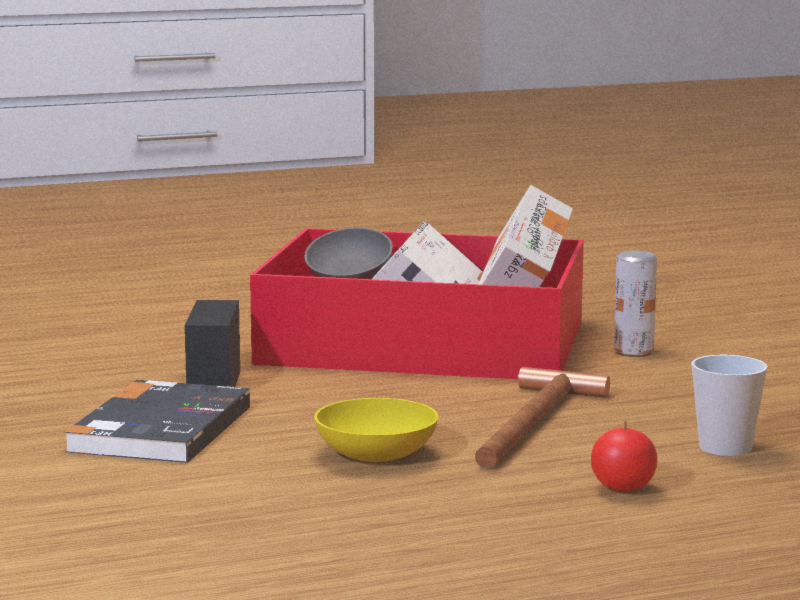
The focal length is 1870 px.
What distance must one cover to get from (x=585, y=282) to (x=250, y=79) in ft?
3.772

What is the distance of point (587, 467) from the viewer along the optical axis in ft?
6.665

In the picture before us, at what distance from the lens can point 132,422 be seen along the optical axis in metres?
2.105

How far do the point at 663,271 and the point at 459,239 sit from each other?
0.458 m

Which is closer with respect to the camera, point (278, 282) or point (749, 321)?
point (278, 282)

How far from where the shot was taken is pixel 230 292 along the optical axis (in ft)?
9.215

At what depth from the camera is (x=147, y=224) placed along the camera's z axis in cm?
330.0

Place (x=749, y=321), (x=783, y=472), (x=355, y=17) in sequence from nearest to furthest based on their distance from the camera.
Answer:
(x=783, y=472) < (x=749, y=321) < (x=355, y=17)

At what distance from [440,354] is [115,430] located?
478mm

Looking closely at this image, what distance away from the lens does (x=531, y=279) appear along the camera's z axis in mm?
2413

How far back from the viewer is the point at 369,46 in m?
3.861

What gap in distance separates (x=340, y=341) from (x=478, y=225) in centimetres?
94.6

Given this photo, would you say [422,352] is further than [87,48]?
No

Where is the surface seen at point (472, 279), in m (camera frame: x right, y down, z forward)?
(0.098, -0.028, 2.532)

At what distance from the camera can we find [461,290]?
234.7 cm

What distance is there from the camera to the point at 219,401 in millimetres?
2184

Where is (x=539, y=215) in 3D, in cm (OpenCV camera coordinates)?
(18.6, -11.3, 248.8)

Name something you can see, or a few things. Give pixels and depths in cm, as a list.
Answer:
- cup (727, 402): 204.8 cm
- bowl (349, 253): 259.2 cm
